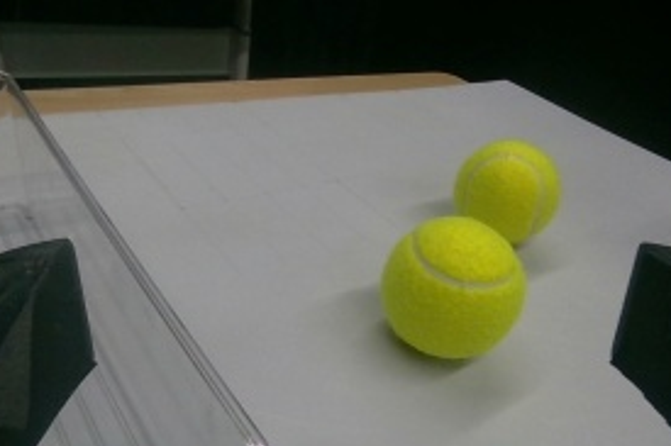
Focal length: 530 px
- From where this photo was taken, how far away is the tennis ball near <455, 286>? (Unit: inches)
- 8.8 inches.
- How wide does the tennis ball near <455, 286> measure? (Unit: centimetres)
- 6.3 centimetres.
